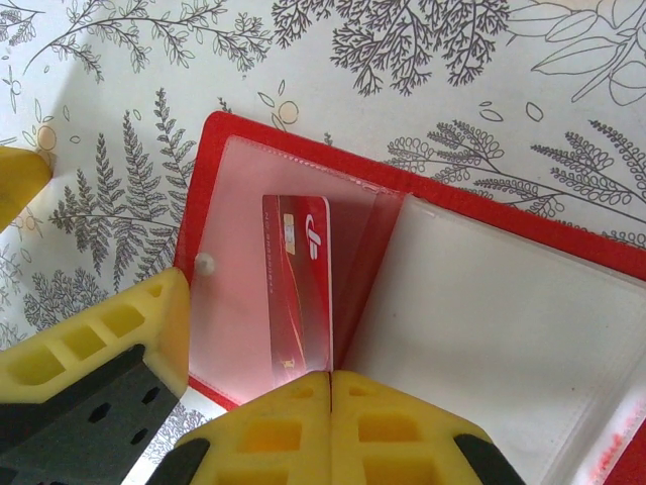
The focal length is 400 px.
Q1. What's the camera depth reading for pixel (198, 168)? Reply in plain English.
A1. Maybe 5.7 in.

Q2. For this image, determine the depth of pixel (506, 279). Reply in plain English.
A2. Maybe 4.2 in.

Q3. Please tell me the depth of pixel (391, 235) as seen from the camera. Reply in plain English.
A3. 4.6 in.

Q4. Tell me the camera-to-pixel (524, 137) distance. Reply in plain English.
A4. Approximately 4.0 in.

